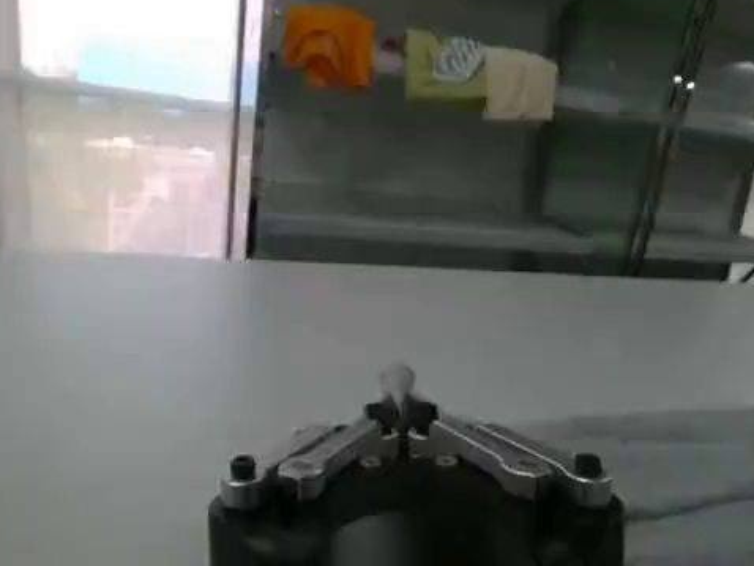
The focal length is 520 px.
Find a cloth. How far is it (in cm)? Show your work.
Position in the image: (328, 33)
Opposite edges: (283, 43), (371, 48)
Span in the image = sqrt((371 - 283)^2 + (48 - 43)^2) = 88 px
True span: about 17.9 cm
Depth = focal length * true span / span in the image = 520 * 17.9 / 88 = 105.8 cm
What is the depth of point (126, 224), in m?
1.59
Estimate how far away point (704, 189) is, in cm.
192.6
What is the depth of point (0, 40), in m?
1.38
